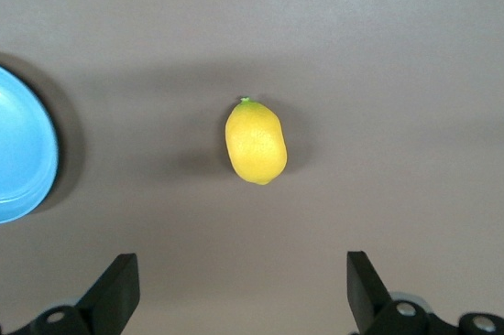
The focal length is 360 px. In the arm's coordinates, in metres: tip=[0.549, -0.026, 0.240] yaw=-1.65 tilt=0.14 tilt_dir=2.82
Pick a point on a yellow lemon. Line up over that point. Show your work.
Yellow lemon: pixel (257, 142)
Going straight down, the gripper lands at: (260, 141)
Error right in the picture ≈ -0.004 m
Error up in the picture ≈ 0.000 m
Picture right, in the arm's axes = (cos(yaw), sin(yaw)) = (cos(-1.65), sin(-1.65)) = (-0.079, -0.997)
Picture up, in the arm's axes = (-sin(yaw), cos(yaw)) = (0.997, -0.079)
Move = error right · picture right + error up · picture up = -0.004 · (-0.079, -0.997) + 0.000 · (0.997, -0.079) = (0.000, 0.004) m
Goal = tip + move = (0.549, -0.026) + (0.000, 0.004) = (0.549, -0.022) m
Length of the move = √(0.000² + 0.004²) = 0.004 m
Lined up to begin with (within 0.02 m)? 0.004 < 0.02, so yes
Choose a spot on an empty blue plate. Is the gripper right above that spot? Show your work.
Empty blue plate: pixel (9, 145)
Going straight down, the gripper lands at: (260, 141)
Error right in the picture ≈ -0.287 m
Error up in the picture ≈ -0.019 m
Picture right, in the arm's axes = (cos(yaw), sin(yaw)) = (cos(-1.65), sin(-1.65)) = (-0.079, -0.997)
Picture up, in the arm's axes = (-sin(yaw), cos(yaw)) = (0.997, -0.079)
Move = error right · picture right + error up · picture up = -0.287 · (-0.079, -0.997) + (-0.019) · (0.997, -0.079) = (0.004, 0.288) m
Goal = tip + move = (0.549, -0.026) + (0.004, 0.288) = (0.553, 0.262) m
Length of the move = √(0.004² + 0.288²) = 0.288 m
Lined up (within 0.02 m)? 0.288 ≥ 0.02, so no
